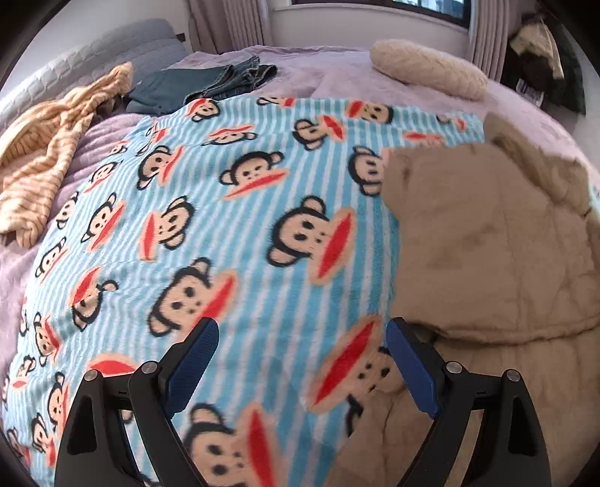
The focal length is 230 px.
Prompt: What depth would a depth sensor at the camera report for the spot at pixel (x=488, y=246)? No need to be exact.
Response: 0.12 metres

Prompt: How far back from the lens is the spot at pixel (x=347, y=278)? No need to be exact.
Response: 0.17 metres

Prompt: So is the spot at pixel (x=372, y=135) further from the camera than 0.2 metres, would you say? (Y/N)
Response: Y

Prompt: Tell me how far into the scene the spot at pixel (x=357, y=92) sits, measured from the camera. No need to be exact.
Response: 0.38 metres

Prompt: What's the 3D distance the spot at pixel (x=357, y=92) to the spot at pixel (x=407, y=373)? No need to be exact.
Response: 0.49 metres

